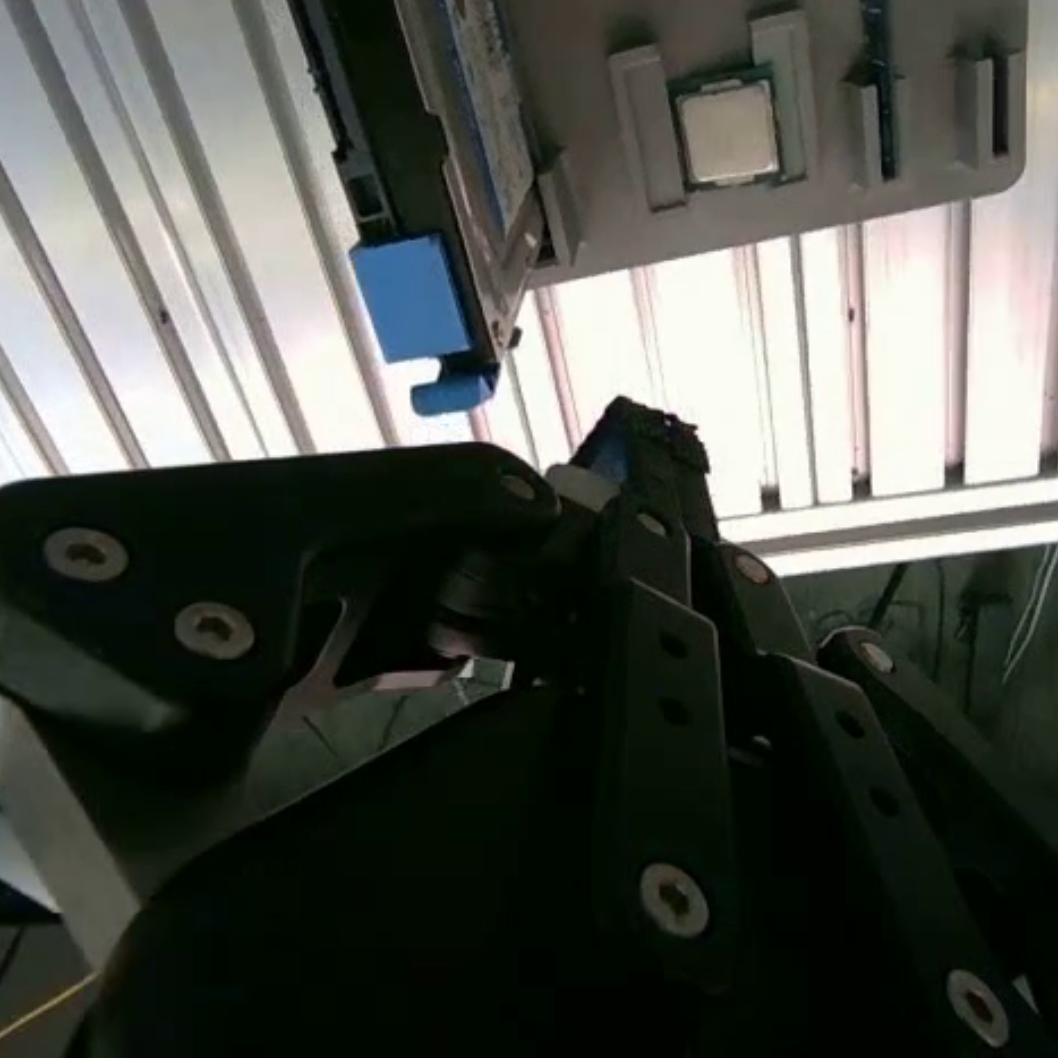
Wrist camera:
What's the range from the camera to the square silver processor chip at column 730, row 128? 0.306 m
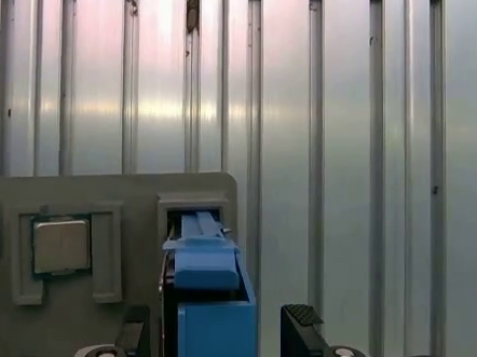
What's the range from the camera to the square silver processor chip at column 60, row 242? 0.253 m
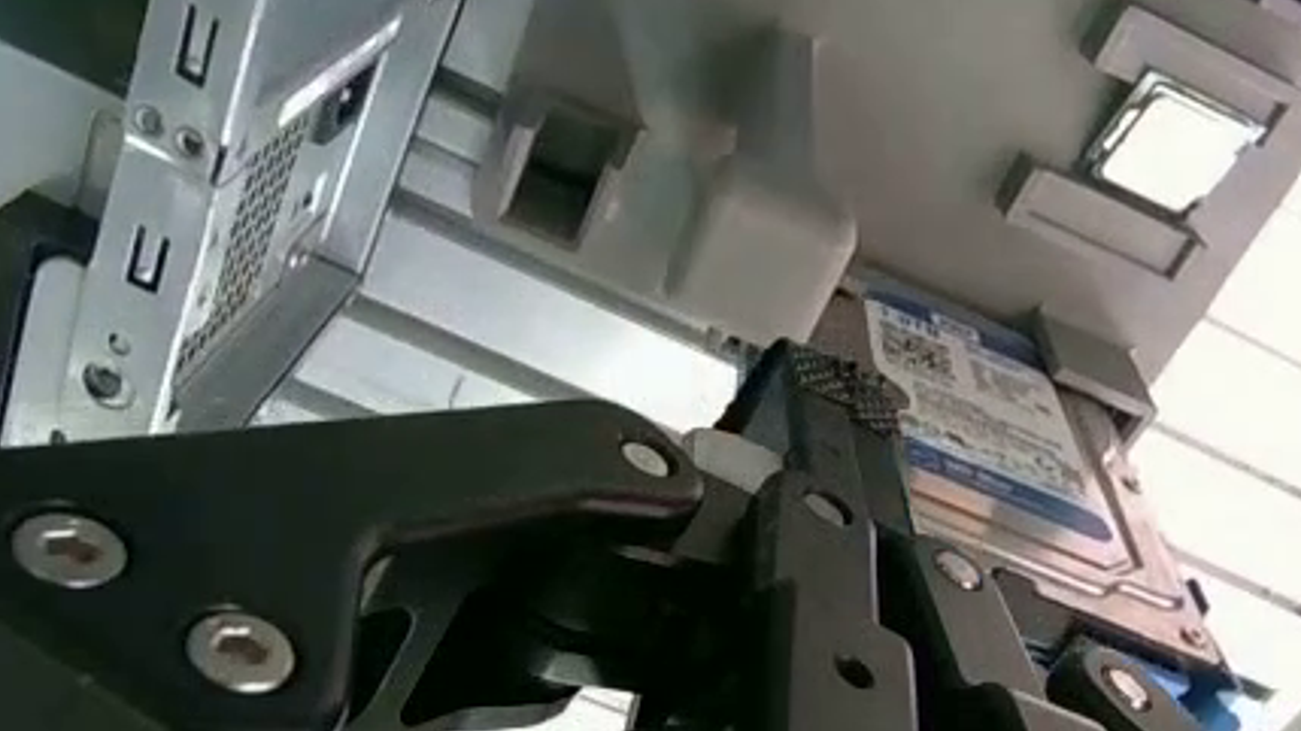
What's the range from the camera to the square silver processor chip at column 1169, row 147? 0.332 m
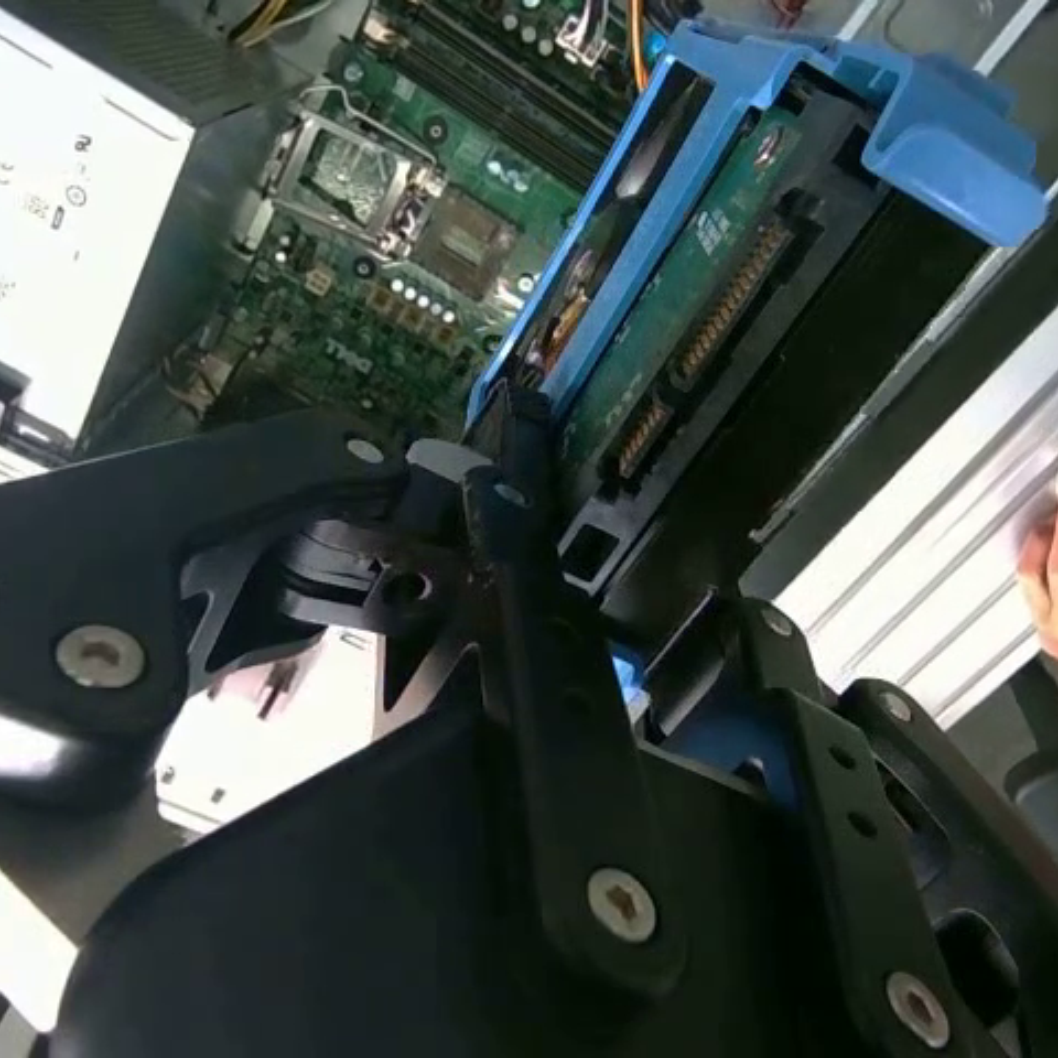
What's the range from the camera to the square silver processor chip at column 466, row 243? 0.425 m
